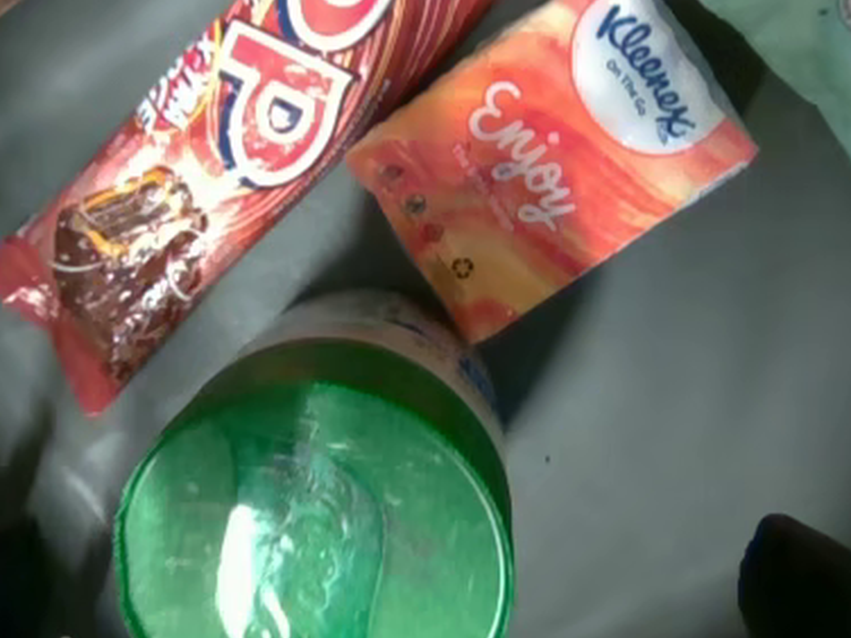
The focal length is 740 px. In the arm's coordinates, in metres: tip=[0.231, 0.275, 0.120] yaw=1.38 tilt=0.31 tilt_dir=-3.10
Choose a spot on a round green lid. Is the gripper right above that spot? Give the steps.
Round green lid: at (315, 550)
Where the gripper would land: (388, 501)
Offset right in the image ≈ -0.012 m
Offset up in the image ≈ -0.008 m
Image right, in the arm's axes = (cos(yaw), sin(yaw)) = (cos(1.38), sin(1.38)) = (0.190, 0.982)
Image up, in the arm's axes = (-sin(yaw), cos(yaw)) = (-0.982, 0.190)
Move = offset right · image right + offset up · image up = -0.012 · (0.190, 0.982) + (-0.008) · (-0.982, 0.190) = (0.006, -0.013) m
New position = tip + move = (0.231, 0.275) + (0.006, -0.013) = (0.237, 0.262) m
Length of the move = √(0.006² + (-0.013)²) = 0.014 m
Lined up (within 0.02 m)? 0.014 < 0.02, so yes
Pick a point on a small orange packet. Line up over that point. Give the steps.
Small orange packet: at (576, 134)
Where the gripper would land: (388, 501)
Offset right in the image ≈ 0.035 m
Offset up in the image ≈ 0.058 m
Image right, in the arm's axes = (cos(yaw), sin(yaw)) = (cos(1.38), sin(1.38)) = (0.190, 0.982)
Image up, in the arm's axes = (-sin(yaw), cos(yaw)) = (-0.982, 0.190)
Move = offset right · image right + offset up · image up = 0.035 · (0.190, 0.982) + 0.058 · (-0.982, 0.190) = (-0.050, 0.045) m
New position = tip + move = (0.231, 0.275) + (-0.050, 0.045) = (0.181, 0.320) m
Length of the move = √((-0.050)² + 0.045²) = 0.067 m
Lined up already (within 0.02 m)? 0.067 ≥ 0.02, so no
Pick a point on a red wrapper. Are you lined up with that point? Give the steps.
Red wrapper: at (360, 7)
Where the gripper would land: (388, 501)
Offset right in the image ≈ -0.011 m
Offset up in the image ≈ 0.085 m
Image right, in the arm's axes = (cos(yaw), sin(yaw)) = (cos(1.38), sin(1.38)) = (0.190, 0.982)
Image up, in the arm's axes = (-sin(yaw), cos(yaw)) = (-0.982, 0.190)
Move = offset right · image right + offset up · image up = -0.011 · (0.190, 0.982) + 0.085 · (-0.982, 0.190) = (-0.086, 0.005) m
New position = tip + move = (0.231, 0.275) + (-0.086, 0.005) = (0.145, 0.280) m
Length of the move = √((-0.086)² + 0.005²) = 0.086 m
Lined up (within 0.02 m)? 0.086 ≥ 0.02, so no
